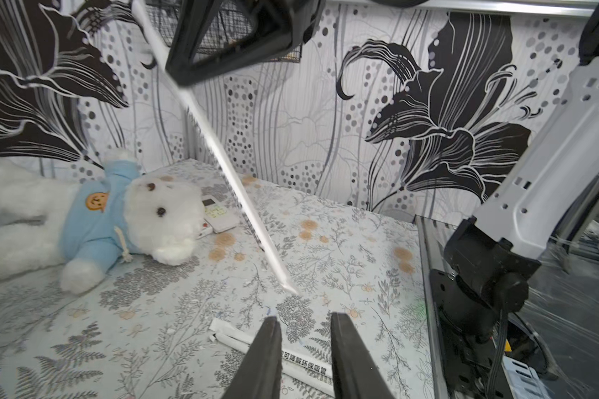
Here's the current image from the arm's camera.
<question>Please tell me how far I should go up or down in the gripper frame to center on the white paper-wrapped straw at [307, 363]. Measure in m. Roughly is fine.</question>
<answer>It's 0.22 metres down in the gripper's frame.</answer>
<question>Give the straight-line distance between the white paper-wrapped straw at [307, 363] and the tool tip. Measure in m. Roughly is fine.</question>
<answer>I estimate 0.24 metres.</answer>
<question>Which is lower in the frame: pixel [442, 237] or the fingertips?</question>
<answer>In the frame, the fingertips appear lower than pixel [442, 237].</answer>
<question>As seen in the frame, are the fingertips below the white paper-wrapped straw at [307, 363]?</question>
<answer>No.</answer>
